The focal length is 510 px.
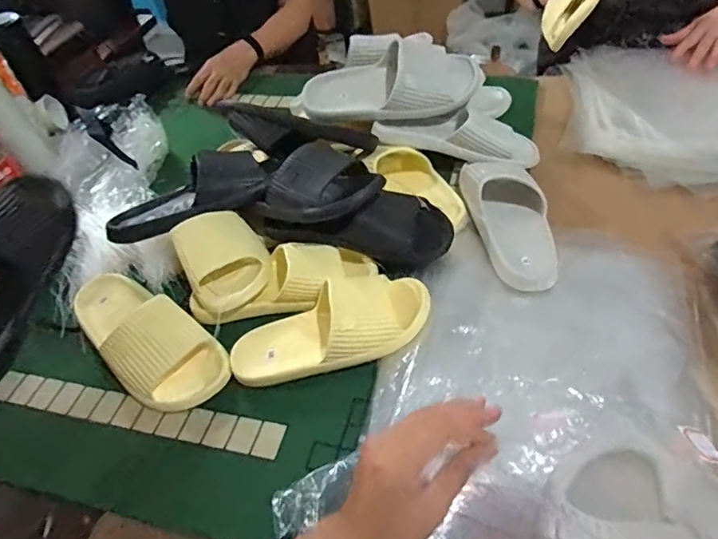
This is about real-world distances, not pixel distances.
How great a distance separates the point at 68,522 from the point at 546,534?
1.584ft

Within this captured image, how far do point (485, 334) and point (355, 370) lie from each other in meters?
0.16

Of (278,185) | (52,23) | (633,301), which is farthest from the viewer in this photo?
(52,23)

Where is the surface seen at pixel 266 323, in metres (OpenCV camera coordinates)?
(-0.114, 0.068, 0.649)

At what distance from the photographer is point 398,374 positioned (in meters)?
0.55

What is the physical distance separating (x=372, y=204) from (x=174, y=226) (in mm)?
267

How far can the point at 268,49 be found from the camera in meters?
1.15

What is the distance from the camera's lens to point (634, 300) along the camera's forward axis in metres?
0.58

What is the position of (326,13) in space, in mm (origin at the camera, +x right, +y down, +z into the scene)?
(-85, -696, 1385)

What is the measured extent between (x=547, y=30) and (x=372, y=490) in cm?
85.7

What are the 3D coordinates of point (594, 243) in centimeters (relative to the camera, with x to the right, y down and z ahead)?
(32.1, -3.5, 66.6)

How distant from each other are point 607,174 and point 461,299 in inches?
12.65

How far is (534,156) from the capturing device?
0.74m

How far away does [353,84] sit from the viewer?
2.677 ft

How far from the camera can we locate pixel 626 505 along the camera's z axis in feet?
1.05

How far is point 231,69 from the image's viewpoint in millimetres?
1050

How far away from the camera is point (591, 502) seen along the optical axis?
0.32m

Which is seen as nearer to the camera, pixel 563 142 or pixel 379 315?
pixel 379 315

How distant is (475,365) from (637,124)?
0.47m

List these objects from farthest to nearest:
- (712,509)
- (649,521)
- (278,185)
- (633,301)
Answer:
(278,185), (633,301), (712,509), (649,521)

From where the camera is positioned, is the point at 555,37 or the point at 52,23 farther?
the point at 52,23

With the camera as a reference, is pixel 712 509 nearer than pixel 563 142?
Yes

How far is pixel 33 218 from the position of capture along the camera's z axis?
24.46 inches
